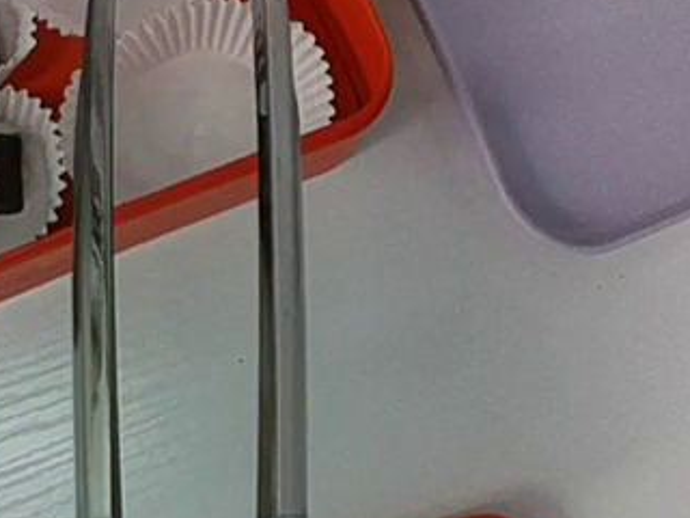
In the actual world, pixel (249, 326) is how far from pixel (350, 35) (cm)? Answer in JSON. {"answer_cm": 9.9}
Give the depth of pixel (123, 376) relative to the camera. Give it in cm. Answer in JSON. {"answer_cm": 23.4}
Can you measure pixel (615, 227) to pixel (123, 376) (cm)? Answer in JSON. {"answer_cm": 18.3}
